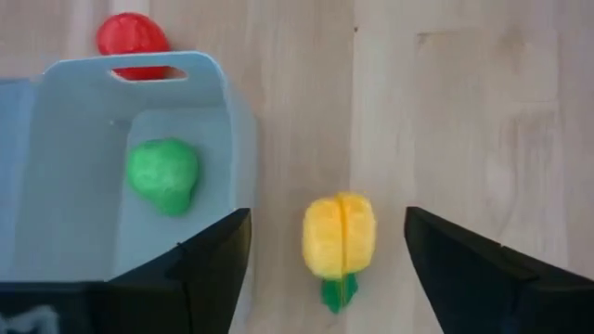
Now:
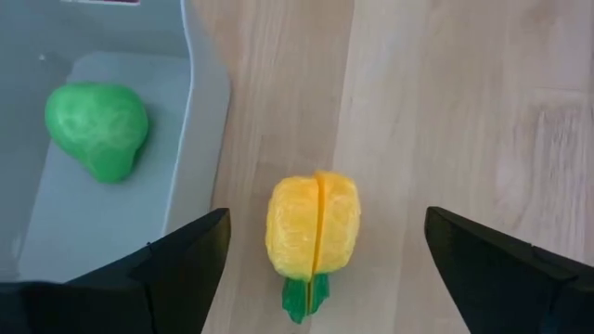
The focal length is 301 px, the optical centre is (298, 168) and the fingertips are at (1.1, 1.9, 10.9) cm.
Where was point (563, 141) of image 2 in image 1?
[541, 145]
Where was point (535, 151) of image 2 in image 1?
[518, 156]
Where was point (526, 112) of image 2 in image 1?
[507, 124]
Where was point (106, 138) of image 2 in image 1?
[171, 185]
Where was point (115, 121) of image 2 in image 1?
[177, 170]
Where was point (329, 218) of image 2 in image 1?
[351, 230]
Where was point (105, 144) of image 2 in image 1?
[171, 189]
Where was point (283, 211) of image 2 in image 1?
[314, 228]
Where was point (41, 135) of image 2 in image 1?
[117, 182]
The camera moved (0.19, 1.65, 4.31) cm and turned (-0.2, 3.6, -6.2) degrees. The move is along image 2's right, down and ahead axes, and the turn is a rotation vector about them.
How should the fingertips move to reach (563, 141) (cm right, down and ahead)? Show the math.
In image 1: (541, 145)
Lens distortion: small
With the camera's turn undone = (541, 145) rotated by (0.2, -3.6, 6.2) degrees = (512, 169)
Shift in x = 512 − 563 = -51 px
Pixels from centre = 512 − 298 = 214 px
Depth = (focal length × move right − pixels from centre × move ahead) / shift = (301 × 0.19 − 214 × 4.31) / (-51) = (57.19 − 922.34) / (-51) = -865.15 / (-51) = 17.0 cm
Right of the camera ≈ 15.2 cm
Down from the camera ≈ -1.5 cm
From the fingertips = (right, down, depth) − fingertips = (15.2, -1.5, 17.0) − (1.1, 1.9, 10.9) = (14.1, -3.4, 6.1) cm
Between the fingers? no
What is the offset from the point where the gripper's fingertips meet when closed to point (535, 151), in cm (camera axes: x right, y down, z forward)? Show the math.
In image 1: (518, 156)
Lens distortion: small
With the camera's turn undone = (518, 156) rotated by (0.2, -3.6, 6.2) degrees = (490, 177)
Shift in x = 490 − 535 = -45 px
Pixels from centre = 490 − 298 = 192 px
Depth = (focal length × move right − pixels from centre × move ahead) / shift = (301 × 0.19 − 192 × 4.31) / (-45) = (57.19 − 827.52) / (-45) = -770.33 / (-45) = 17.1 cm
Right of the camera ≈ 13.7 cm
Down from the camera ≈ -0.9 cm
From the fingertips = (right, down, depth) − fingertips = (13.7, -0.9, 17.1) − (1.1, 1.9, 10.9) = (12.6, -2.8, 6.2) cm
Between the fingers? no
